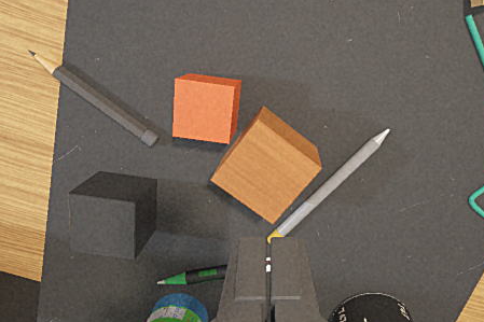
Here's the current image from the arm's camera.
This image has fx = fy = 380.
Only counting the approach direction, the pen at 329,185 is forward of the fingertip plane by 13.4 centimeters.
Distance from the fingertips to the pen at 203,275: 19.6 centimeters.
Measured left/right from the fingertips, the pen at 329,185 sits 4.2 centimeters to the right.
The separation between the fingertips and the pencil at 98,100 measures 19.4 centimeters.
